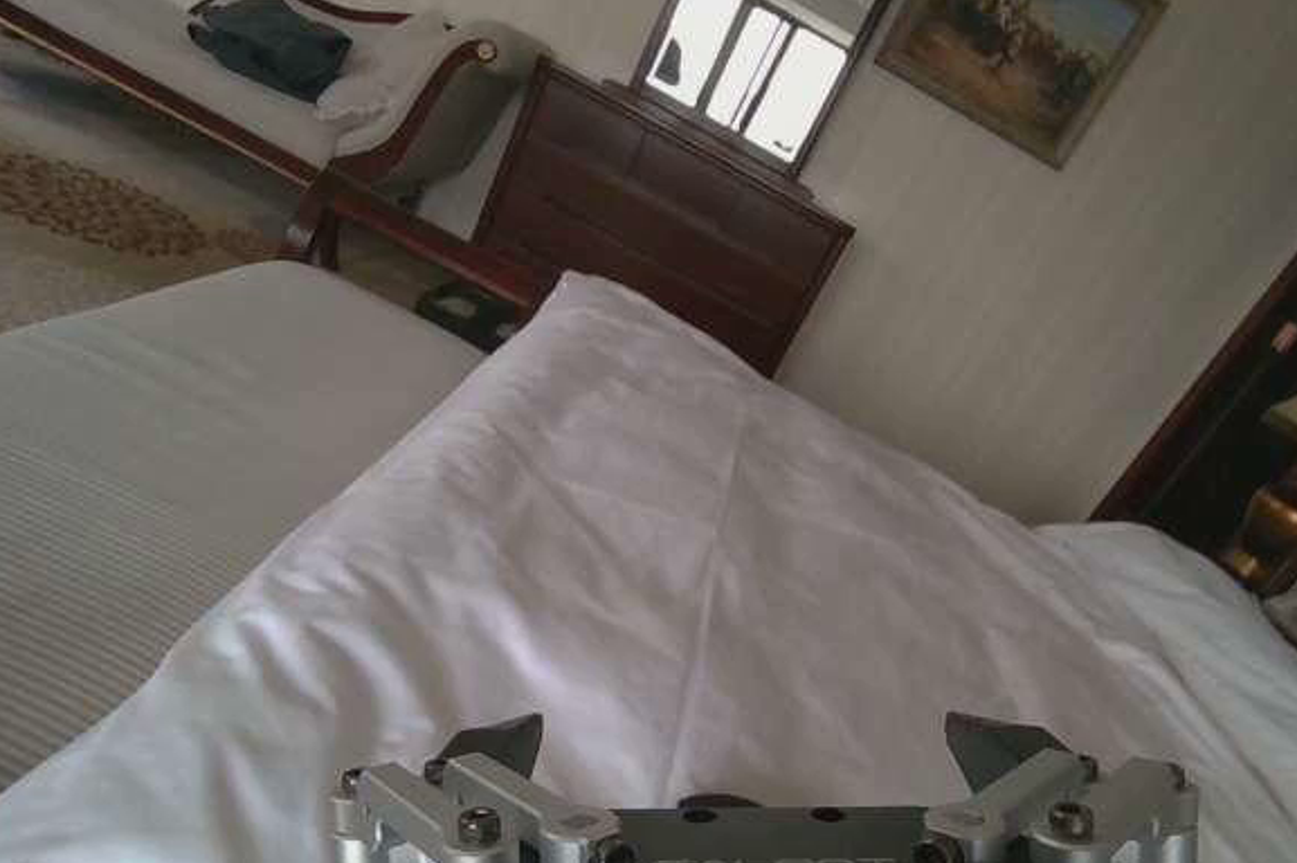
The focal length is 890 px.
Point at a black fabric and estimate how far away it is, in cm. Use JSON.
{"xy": [261, 39], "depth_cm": 272.0}
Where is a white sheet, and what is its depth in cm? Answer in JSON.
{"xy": [628, 540], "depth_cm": 85.5}
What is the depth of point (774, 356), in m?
3.150
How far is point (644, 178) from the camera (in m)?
2.922
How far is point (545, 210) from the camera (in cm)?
298.2
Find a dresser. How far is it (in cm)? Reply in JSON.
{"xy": [612, 189], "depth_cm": 294.1}
